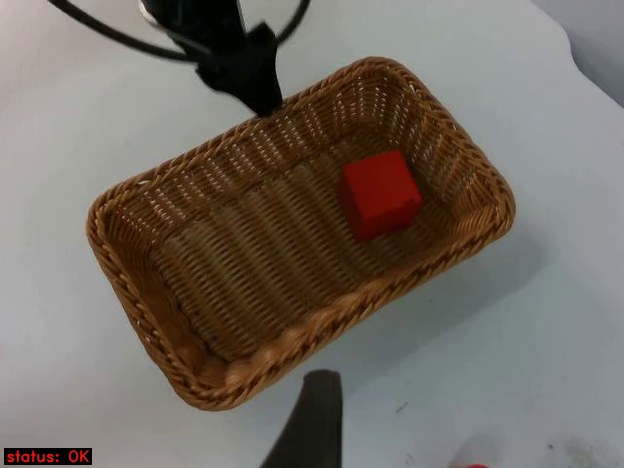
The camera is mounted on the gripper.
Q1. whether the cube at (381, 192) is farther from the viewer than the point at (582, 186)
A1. no

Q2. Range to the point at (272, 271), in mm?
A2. From the lens, the point at (272, 271) is about 500 millimetres away.

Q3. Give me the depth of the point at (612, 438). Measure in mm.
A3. The camera sees the point at (612, 438) at a depth of 460 millimetres.

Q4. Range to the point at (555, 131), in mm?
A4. The z-distance from the camera to the point at (555, 131) is 572 millimetres.

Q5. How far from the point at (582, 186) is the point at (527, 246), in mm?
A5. The point at (582, 186) lies at a distance from the point at (527, 246) of about 83 millimetres.

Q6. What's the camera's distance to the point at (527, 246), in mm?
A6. Relative to the camera, the point at (527, 246) sits at a depth of 524 millimetres.

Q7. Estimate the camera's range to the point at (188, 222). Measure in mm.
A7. The estimated depth of the point at (188, 222) from the camera is 516 millimetres.

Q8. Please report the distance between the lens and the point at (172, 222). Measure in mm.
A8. In this image, the depth of the point at (172, 222) is roughly 510 millimetres.

